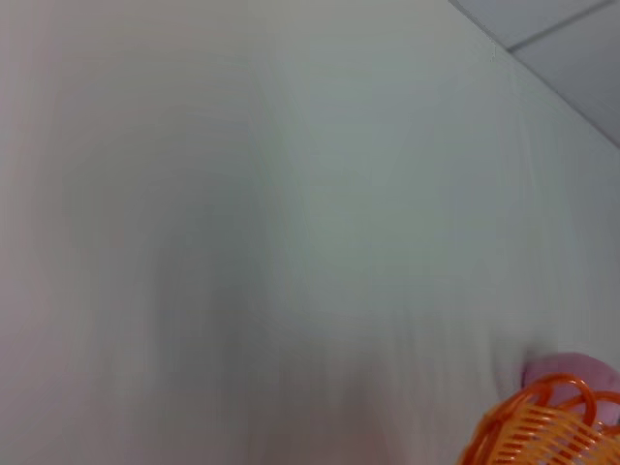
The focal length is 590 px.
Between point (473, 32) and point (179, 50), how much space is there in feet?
1.089

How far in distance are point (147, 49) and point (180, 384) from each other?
0.451 feet

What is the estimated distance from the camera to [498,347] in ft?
1.283

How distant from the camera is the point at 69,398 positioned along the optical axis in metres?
0.190

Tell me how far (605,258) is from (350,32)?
397 millimetres

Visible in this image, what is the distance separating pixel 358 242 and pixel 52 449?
17.9cm

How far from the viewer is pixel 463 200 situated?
413 millimetres

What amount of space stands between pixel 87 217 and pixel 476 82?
1.213 feet

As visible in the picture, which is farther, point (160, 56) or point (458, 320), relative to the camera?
point (458, 320)

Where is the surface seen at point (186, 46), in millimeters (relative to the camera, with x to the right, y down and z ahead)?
(-52, -84, 265)

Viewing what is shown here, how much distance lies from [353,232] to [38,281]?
164 millimetres

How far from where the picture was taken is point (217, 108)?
267 millimetres

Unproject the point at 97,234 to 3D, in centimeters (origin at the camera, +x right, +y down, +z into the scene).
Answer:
(-7.3, 0.0, 21.1)

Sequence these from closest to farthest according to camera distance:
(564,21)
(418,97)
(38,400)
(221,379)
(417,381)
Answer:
(38,400) → (221,379) → (417,381) → (418,97) → (564,21)

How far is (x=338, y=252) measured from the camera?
0.980ft

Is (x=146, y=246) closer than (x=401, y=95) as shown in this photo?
Yes

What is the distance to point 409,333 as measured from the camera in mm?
323

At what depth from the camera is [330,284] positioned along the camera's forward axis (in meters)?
0.288

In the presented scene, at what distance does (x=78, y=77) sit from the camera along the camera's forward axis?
0.223 meters

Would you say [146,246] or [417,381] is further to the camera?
[417,381]

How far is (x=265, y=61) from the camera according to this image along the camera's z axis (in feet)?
0.984

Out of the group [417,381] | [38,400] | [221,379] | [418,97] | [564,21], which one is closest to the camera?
[38,400]

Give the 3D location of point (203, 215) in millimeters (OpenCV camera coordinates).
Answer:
(-42, -8, 246)
